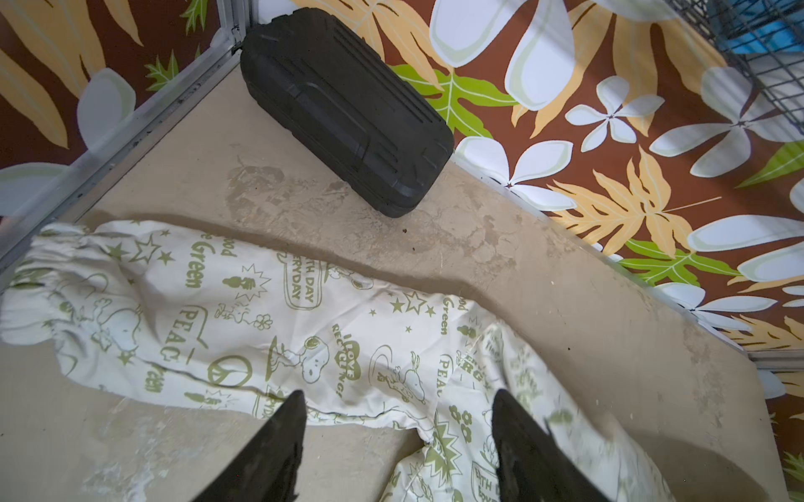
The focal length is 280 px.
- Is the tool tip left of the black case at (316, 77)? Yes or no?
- No.
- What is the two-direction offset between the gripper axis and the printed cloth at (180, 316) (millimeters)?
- Left 176 mm; down 60 mm.
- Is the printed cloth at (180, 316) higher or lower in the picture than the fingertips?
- Higher.
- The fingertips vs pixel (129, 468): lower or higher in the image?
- Higher.
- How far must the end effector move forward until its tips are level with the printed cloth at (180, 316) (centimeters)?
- 11.6 cm.
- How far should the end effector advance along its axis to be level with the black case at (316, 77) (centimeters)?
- 28.9 cm.
